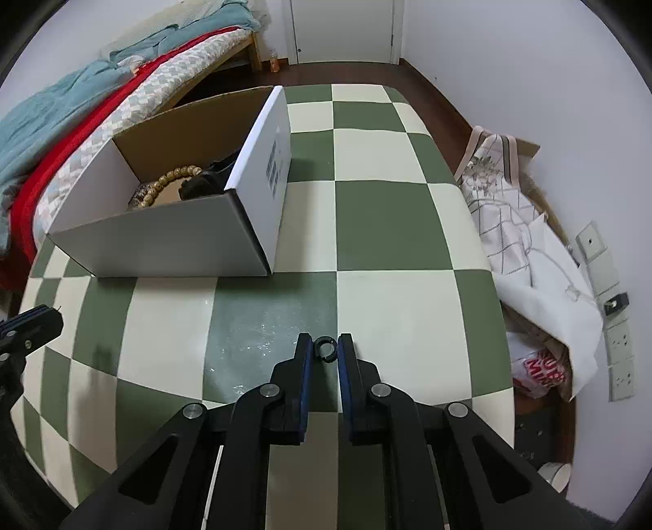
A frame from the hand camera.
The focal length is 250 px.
What depth does the camera see the surface at (463, 212) at? Tell me briefly.
About 0.170 meters from the camera.
Please report the distance between the lens and the box @ (170, 240). Tell me briefly.
Around 0.115 meters.
In this picture, how far from the camera is the surface at (446, 284)? Tell me briefly.
Around 0.144 meters.
Of the surface at (448, 313) and the table @ (390, 220), which sits deeper in the scene? Answer in a sentence.
That's the table @ (390, 220).
I want to know how far the surface at (126, 149) is from the camera. Answer in a sentence.
The depth is 0.168 meters.
How far is the surface at (422, 113) from where the picture was taken? Tell me briefly.
Maybe 1.066 meters.
